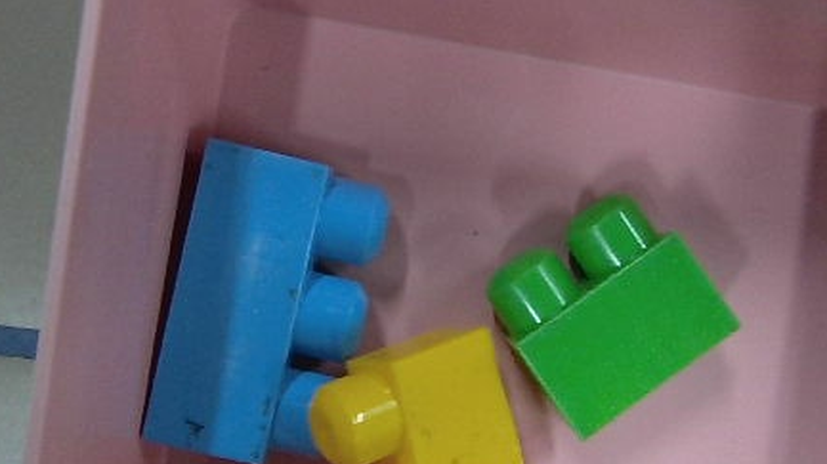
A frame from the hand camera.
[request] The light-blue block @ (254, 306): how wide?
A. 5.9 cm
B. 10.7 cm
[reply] A
